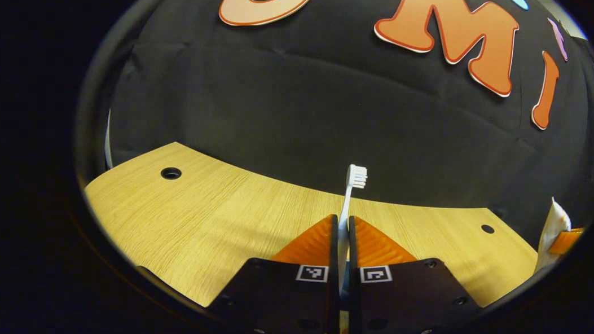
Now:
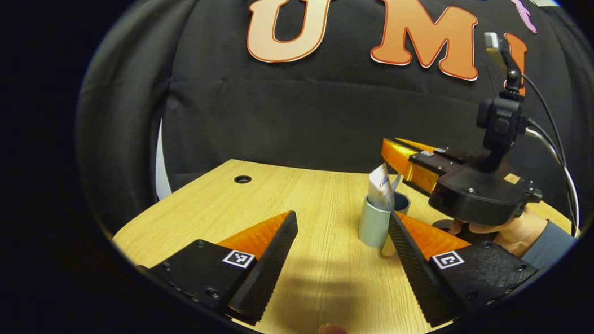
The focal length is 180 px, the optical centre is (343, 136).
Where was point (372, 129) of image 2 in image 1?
[354, 135]
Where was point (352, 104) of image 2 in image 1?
[330, 96]
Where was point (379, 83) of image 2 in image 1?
[378, 71]
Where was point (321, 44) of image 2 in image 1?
[305, 5]
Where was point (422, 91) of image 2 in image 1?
[437, 95]
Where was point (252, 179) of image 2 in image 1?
[182, 175]
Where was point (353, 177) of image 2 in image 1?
[315, 197]
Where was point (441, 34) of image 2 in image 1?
[478, 27]
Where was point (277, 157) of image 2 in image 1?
[221, 152]
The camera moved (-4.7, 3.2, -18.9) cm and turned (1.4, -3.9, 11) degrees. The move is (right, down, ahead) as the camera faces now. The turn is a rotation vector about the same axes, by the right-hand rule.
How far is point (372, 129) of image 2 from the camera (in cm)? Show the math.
Same point in image 1: (354, 135)
Lens distortion: small
With the camera's turn undone = (354, 135) rotated by (-1.4, 3.9, -11) degrees = (366, 136)
Parallax in y = 136 - 129 = 7 px, too small to triangulate
Depth by eye ~ 57.6 cm
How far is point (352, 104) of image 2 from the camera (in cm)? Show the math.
Same point in image 1: (330, 96)
Lens distortion: too large to triangulate
Depth by eye ~ 54.9 cm
